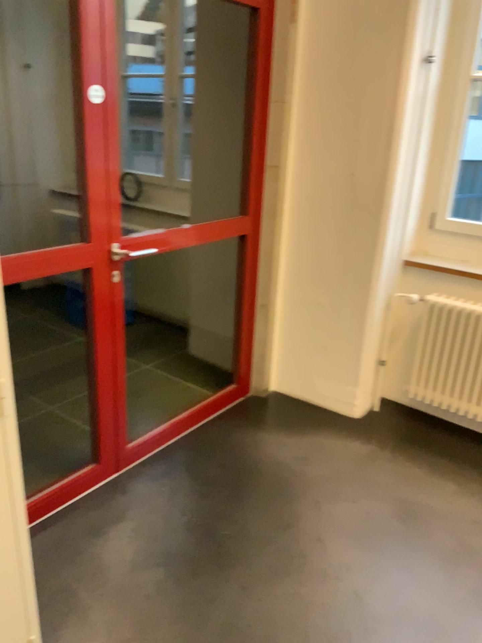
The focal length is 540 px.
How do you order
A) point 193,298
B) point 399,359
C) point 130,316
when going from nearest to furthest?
1. point 399,359
2. point 193,298
3. point 130,316

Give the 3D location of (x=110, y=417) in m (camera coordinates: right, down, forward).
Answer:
(-0.57, 0.45, 2.38)

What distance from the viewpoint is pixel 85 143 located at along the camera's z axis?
6.41ft

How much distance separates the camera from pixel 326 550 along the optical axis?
211cm

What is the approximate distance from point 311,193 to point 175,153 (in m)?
1.39

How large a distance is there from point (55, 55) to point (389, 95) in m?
3.00

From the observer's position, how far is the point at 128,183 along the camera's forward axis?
4.05m

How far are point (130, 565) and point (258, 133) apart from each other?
6.78ft

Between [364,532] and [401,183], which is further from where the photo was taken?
[401,183]

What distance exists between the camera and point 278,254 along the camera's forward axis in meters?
3.01

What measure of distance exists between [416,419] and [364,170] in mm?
1448

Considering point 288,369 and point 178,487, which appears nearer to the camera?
point 178,487

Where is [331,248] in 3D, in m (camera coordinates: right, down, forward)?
(0.49, -0.35, 2.86)

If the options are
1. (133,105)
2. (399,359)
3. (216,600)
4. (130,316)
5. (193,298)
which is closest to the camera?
(216,600)

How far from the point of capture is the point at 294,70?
270cm

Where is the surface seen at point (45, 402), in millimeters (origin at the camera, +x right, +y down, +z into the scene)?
(-1108, 497, 3059)

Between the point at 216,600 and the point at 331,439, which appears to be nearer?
the point at 216,600

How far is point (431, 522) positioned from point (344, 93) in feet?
6.58

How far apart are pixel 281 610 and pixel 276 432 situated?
113 cm

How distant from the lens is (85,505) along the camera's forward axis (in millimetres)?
2266

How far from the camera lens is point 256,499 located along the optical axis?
7.75 ft

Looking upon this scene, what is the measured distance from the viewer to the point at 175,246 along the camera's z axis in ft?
7.77

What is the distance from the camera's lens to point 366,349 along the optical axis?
2959mm
